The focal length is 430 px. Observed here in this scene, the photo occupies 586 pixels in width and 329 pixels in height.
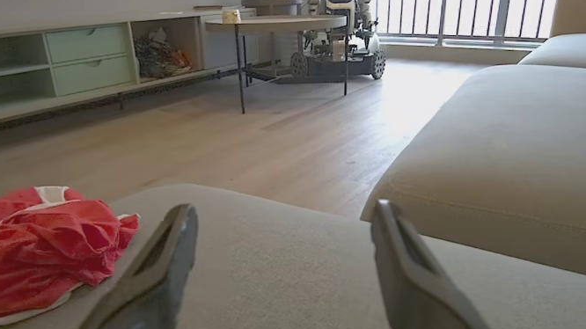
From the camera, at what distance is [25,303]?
1.051 ft

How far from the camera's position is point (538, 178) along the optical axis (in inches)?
23.48

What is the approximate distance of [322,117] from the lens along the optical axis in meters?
2.059

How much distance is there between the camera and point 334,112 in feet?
7.018

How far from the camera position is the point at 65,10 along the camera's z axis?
2004 mm

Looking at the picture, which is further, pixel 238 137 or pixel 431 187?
pixel 238 137

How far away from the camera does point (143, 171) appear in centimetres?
154.3

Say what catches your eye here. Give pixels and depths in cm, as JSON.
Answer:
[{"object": "long low cabinet", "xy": [38, 59], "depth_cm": 182.4}]

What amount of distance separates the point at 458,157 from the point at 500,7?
2.857m

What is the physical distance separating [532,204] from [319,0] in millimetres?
2348

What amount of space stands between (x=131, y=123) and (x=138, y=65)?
14.24 inches

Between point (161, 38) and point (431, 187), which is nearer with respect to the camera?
point (431, 187)

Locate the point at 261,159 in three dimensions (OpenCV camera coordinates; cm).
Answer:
(-11.3, -1.7, 159.1)

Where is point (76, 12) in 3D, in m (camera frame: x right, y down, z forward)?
(-1.055, -0.738, 2.047)

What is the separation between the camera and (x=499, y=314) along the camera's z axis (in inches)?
12.43

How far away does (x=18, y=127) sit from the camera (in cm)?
214.8

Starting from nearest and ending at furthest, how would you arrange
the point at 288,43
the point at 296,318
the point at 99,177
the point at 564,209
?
the point at 296,318 < the point at 564,209 < the point at 99,177 < the point at 288,43

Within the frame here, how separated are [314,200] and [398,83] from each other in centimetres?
157.6
